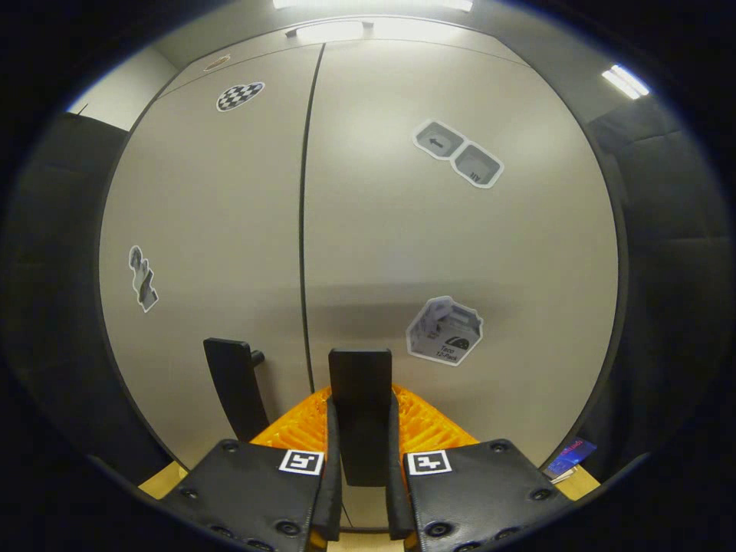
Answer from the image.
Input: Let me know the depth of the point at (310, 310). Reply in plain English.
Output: Around 0.15 m.
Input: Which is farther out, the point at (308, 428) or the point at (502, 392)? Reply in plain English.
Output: The point at (502, 392).
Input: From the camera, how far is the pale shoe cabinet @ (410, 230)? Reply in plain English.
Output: 0.15 m, roughly.
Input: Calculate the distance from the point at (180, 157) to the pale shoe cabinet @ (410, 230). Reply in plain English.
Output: Close to 0.23 m.
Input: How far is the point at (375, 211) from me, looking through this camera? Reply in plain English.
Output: It's 0.15 m away.
